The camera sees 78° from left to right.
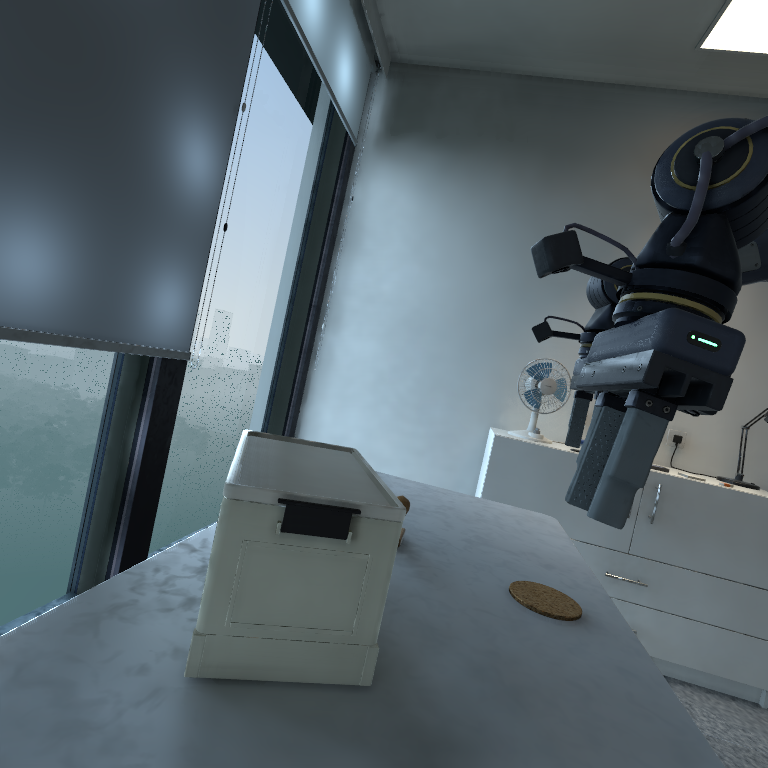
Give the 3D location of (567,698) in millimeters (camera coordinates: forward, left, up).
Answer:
(458, -177, -303)

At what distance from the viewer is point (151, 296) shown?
1.340 metres

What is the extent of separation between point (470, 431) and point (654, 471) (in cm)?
89.6

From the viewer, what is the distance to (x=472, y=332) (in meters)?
2.604

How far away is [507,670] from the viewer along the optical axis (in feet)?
1.584

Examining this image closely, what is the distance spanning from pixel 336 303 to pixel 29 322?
1.831 metres

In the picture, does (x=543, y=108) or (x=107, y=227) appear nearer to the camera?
(x=107, y=227)

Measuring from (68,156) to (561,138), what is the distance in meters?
2.369

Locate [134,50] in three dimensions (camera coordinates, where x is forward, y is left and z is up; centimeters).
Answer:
(111.3, 58.4, 78.0)

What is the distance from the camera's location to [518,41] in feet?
7.688

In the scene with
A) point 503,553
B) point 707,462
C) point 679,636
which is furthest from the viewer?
point 707,462

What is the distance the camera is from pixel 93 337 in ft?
3.857

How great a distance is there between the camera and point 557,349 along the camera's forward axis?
8.281ft

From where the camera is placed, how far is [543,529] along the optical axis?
1.066m

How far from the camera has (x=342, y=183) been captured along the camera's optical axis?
2.663 metres

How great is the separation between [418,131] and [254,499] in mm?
2763

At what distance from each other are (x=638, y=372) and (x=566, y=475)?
1.958 metres

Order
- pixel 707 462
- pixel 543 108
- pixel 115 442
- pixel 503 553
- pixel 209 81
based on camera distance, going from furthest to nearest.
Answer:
pixel 543 108 > pixel 707 462 > pixel 115 442 > pixel 209 81 > pixel 503 553

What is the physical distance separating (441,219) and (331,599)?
2524mm

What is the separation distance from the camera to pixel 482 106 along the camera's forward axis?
261.0 cm

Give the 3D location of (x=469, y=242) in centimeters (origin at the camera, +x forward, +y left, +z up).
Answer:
(261.3, -47.0, 77.7)

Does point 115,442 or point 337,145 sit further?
point 337,145

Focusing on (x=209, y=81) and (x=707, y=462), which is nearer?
(x=209, y=81)
